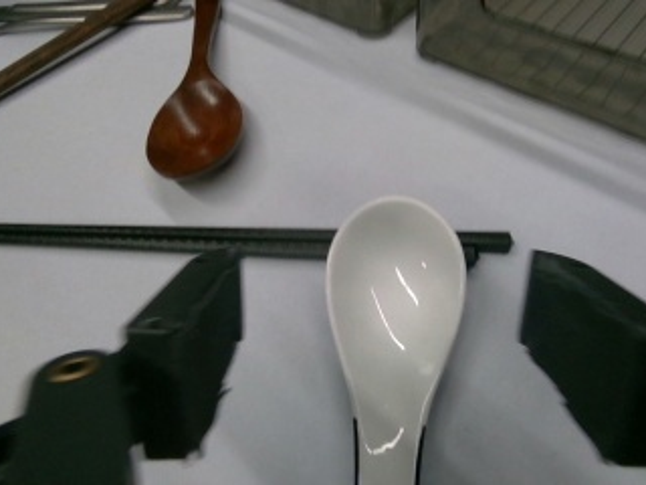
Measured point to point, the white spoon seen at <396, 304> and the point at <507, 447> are 1.9 in apart.
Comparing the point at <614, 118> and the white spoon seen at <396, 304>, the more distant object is the point at <614, 118>.
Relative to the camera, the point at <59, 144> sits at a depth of 8.4 in.
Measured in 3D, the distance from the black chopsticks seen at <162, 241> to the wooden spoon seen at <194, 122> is 2.2 in.
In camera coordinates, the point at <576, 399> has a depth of 3.0 in.
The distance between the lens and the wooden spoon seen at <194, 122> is 7.5 in.
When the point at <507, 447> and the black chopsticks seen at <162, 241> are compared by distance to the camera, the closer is the point at <507, 447>.
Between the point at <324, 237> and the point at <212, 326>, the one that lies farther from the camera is the point at <324, 237>.
